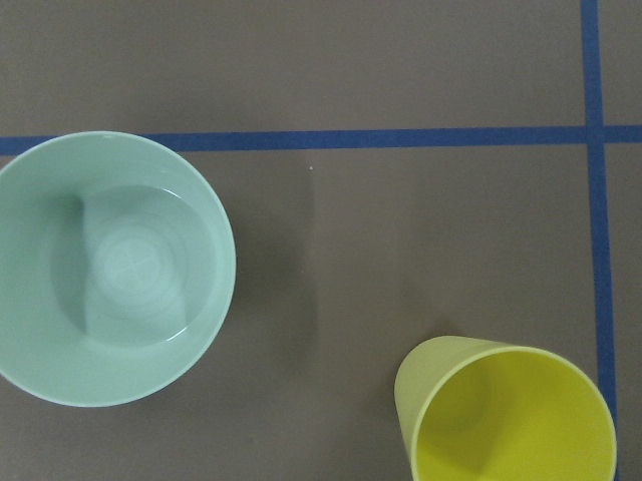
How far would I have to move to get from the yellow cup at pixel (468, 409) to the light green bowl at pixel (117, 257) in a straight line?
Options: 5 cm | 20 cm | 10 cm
20 cm
